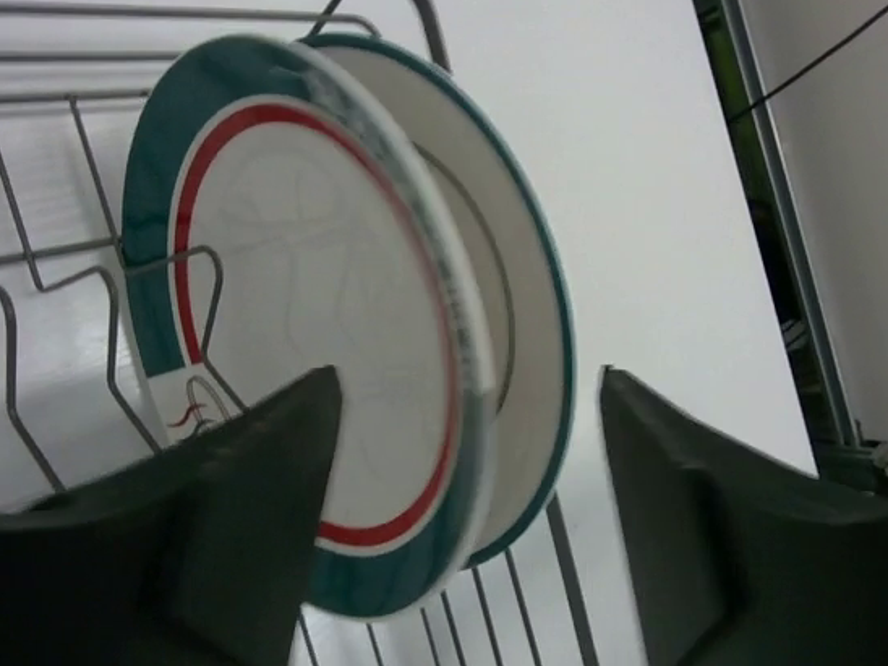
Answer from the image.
Q: gripper pushed 0.18 m where it points... still short of the dish rack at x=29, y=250?
A: No
Q: sideways offset the dish rack vs gripper
Answer in m. Just the number. Use signs: + is right.
A: -0.183
